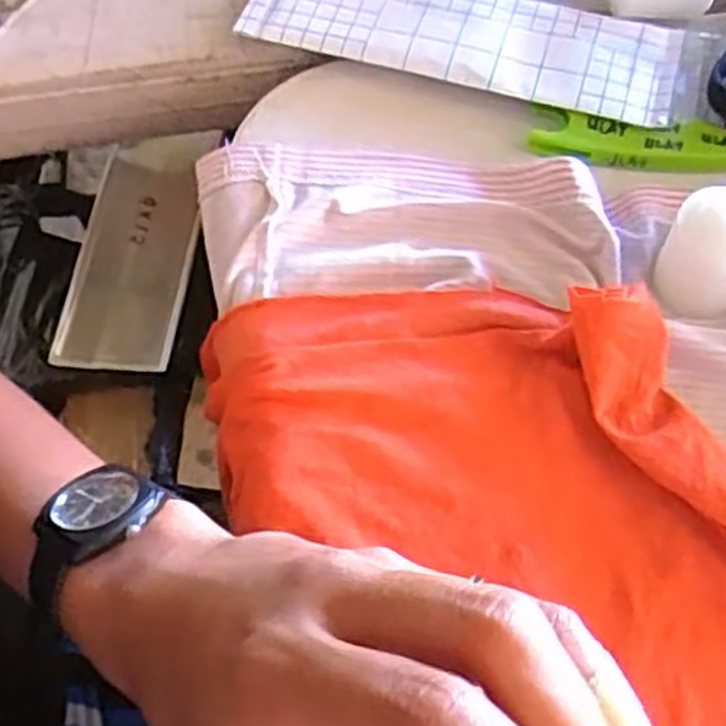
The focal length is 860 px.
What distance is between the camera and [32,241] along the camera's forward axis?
82.5 cm

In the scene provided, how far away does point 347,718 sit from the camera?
157 mm

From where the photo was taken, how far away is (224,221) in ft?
1.221

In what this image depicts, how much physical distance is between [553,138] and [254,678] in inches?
11.17

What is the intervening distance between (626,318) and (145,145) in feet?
2.345

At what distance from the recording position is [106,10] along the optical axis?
413 mm

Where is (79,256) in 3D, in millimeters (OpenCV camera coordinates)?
(-275, -104, 833)

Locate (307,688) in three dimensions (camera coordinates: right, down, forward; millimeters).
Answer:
(-11, 62, 165)

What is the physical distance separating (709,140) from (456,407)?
175 millimetres

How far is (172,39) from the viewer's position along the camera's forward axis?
409 mm

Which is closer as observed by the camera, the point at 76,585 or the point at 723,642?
the point at 76,585

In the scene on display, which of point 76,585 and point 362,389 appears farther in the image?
point 362,389

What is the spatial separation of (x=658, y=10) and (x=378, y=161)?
17.0cm

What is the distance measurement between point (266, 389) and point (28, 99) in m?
0.199

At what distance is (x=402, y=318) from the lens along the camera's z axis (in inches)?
13.25

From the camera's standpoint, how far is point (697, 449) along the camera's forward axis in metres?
0.302

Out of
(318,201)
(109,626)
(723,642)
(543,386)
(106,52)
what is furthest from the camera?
(106,52)

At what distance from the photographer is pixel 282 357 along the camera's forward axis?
1.081ft

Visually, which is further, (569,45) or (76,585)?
(569,45)

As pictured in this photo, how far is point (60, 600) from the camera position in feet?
0.796

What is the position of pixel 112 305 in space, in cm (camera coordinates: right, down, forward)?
(-28.8, -6.6, 98.8)

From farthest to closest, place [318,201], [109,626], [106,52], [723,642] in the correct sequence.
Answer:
[106,52] → [318,201] → [723,642] → [109,626]

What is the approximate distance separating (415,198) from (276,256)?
0.065 metres
